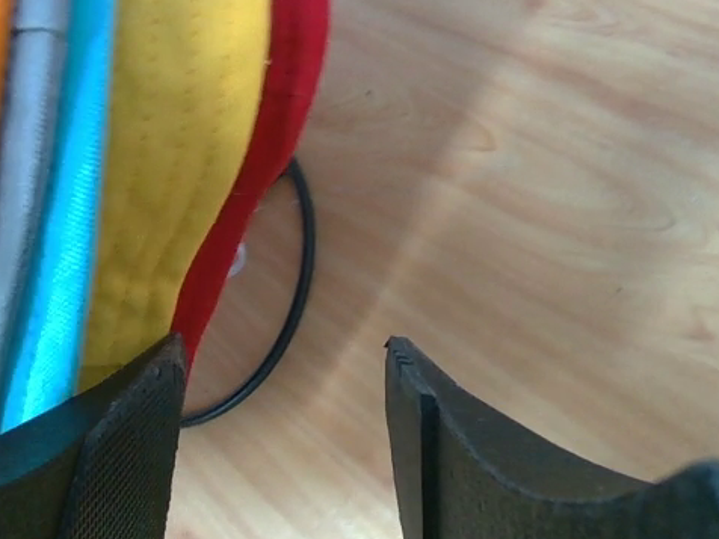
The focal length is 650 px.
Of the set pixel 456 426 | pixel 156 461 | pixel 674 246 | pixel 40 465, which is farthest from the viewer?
pixel 674 246

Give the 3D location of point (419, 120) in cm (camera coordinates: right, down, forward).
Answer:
(2.2, -5.6, 24.5)

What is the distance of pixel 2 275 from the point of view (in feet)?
0.343

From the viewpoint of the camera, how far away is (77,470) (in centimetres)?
7.7

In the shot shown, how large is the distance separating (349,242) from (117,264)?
0.135m

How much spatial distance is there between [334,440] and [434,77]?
13.9 cm

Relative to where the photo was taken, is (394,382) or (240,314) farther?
(240,314)

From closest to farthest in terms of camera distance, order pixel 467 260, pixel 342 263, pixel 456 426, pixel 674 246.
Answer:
pixel 456 426, pixel 674 246, pixel 467 260, pixel 342 263

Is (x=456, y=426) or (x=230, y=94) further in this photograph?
(x=230, y=94)

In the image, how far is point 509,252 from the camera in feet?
0.717

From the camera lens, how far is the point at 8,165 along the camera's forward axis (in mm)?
100

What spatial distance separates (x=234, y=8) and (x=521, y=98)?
13.6 centimetres

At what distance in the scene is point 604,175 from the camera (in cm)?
20.9

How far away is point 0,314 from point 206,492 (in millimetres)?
170

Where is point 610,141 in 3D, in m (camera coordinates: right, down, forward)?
(0.079, -0.041, 0.210)

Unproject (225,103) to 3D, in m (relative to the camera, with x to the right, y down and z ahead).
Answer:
(-0.025, -0.031, 0.121)

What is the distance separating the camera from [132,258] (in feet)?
0.400

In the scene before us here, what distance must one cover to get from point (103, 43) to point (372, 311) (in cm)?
15.3

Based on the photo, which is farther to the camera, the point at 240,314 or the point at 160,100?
the point at 240,314

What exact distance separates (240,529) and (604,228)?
0.554 ft

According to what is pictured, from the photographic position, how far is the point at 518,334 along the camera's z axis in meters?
0.212

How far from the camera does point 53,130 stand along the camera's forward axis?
101mm

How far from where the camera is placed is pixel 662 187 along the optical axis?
0.657 feet
